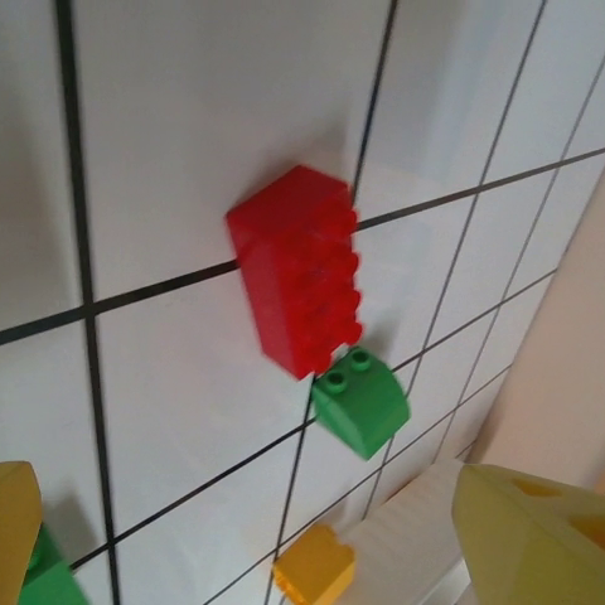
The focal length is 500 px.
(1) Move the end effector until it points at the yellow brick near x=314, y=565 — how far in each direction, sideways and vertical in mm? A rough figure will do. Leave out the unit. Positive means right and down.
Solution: 43, 194
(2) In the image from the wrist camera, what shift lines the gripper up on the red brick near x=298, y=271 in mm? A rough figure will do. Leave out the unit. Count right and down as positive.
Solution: 15, -20
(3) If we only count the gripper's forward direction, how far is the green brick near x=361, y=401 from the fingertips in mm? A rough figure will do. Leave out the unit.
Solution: 106
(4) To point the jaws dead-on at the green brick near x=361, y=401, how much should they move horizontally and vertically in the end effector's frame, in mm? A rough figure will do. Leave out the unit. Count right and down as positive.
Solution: 51, 60
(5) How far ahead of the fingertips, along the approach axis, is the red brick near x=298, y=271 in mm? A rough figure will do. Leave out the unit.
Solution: 58
